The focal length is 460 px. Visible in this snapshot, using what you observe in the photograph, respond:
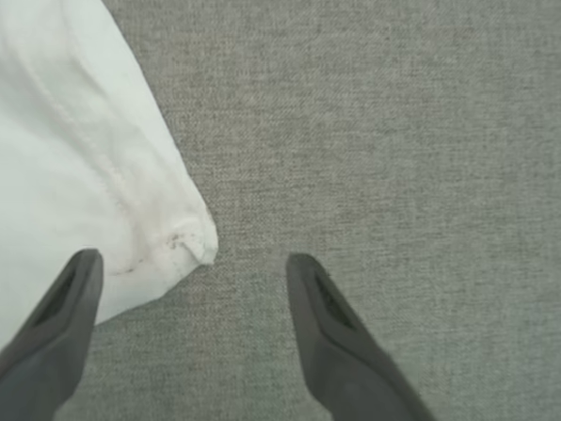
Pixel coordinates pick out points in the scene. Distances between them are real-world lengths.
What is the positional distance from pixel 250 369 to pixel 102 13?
4.37 inches

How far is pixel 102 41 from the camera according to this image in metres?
0.12

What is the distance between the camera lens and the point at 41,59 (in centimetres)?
10.9

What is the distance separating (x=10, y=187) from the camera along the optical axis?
0.363 ft

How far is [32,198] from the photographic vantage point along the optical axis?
11.2cm

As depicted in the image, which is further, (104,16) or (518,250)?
(518,250)

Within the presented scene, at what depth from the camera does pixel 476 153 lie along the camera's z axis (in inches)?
6.27

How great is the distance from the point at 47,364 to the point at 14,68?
0.08 m

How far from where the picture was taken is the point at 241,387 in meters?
0.14

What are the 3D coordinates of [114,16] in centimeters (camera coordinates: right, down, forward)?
(-4.6, -5.5, 12.5)

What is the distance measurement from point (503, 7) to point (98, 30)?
5.07 inches

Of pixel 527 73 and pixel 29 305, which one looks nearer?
pixel 29 305

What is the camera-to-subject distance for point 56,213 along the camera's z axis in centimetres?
11.4

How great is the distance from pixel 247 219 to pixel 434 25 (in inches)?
3.35

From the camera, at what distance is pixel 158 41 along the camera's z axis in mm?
129

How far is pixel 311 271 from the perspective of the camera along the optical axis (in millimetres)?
103

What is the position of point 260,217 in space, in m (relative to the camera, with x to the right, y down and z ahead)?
(-0.006, 0.002, 0.137)

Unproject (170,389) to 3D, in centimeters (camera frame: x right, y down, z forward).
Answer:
(-3.1, 5.2, 12.9)

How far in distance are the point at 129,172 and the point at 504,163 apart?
11.7 centimetres

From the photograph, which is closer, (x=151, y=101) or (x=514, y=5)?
(x=151, y=101)

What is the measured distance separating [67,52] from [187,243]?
0.197 ft
